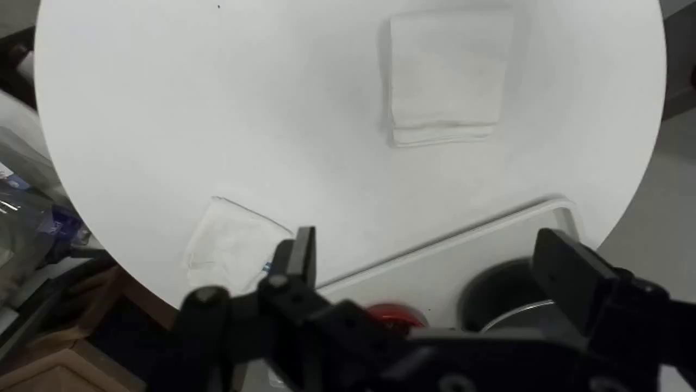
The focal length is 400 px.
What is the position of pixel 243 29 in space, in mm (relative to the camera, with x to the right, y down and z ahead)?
(-136, -214, 507)

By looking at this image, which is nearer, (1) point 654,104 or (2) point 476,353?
(2) point 476,353

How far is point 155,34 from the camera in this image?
51.5 centimetres

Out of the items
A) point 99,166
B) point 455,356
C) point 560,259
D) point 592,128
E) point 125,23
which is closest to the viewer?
point 455,356

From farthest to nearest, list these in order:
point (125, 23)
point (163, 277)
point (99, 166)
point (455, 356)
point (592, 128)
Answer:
point (163, 277) > point (99, 166) > point (592, 128) > point (125, 23) > point (455, 356)

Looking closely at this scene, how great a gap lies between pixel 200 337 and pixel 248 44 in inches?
19.39

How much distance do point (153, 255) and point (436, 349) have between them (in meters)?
0.745

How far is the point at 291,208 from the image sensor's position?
65.9 centimetres

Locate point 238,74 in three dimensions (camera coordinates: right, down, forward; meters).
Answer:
(-0.151, -0.167, 0.540)

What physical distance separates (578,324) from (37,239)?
0.959 m

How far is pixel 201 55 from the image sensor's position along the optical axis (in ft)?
1.732

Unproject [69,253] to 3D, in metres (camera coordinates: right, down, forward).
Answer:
(-0.621, 0.124, 0.885)

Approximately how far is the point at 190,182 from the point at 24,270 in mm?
485

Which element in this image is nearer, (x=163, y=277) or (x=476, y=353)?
(x=476, y=353)

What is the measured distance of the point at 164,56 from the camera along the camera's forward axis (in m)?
0.530

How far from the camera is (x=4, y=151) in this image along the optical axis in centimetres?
71.6

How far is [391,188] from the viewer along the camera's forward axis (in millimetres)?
631

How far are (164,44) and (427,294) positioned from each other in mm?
596

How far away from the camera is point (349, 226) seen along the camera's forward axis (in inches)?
26.61

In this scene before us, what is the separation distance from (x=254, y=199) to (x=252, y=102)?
0.165 meters

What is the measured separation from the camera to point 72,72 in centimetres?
54.7

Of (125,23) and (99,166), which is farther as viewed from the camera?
(99,166)

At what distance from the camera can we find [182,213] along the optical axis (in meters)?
0.671
